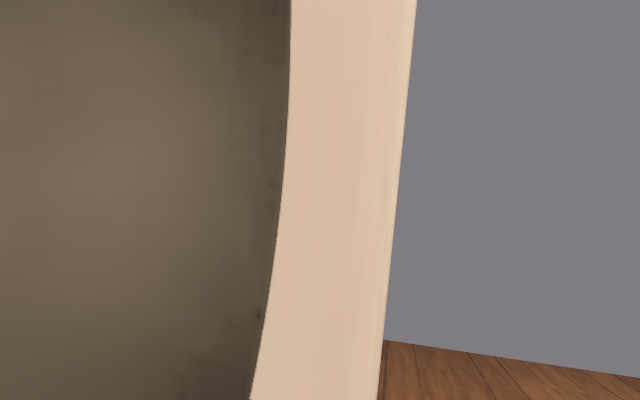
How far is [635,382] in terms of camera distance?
203.6 centimetres

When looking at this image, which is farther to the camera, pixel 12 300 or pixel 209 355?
pixel 209 355

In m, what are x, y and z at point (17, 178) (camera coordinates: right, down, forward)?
(-0.052, -0.004, 0.079)

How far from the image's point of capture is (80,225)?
9.6 centimetres

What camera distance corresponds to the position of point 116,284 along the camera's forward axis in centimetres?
11.1

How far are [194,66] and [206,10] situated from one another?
0.064 ft

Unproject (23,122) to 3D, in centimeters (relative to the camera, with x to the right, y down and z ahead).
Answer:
(-5.1, -1.3, 7.9)

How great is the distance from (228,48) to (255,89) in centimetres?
3.4

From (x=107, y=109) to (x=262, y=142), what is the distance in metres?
0.115

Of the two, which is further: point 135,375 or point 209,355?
point 209,355

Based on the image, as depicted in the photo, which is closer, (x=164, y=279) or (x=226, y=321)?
(x=164, y=279)

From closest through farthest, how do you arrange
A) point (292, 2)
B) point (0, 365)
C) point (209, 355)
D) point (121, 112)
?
point (292, 2), point (0, 365), point (121, 112), point (209, 355)

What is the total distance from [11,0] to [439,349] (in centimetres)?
238.8

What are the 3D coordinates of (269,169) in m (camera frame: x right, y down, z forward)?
(-0.025, -0.015, 0.229)

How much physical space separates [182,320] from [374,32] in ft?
0.397

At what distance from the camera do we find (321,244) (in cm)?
3.2

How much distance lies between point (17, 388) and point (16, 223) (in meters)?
0.031

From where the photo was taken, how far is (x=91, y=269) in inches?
3.98

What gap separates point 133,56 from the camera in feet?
0.356

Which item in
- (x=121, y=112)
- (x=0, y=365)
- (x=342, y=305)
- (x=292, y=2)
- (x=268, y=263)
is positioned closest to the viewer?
(x=292, y=2)

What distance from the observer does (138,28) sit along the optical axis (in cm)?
10.9

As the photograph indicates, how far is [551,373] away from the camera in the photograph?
6.662ft

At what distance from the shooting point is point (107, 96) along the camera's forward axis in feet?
0.330
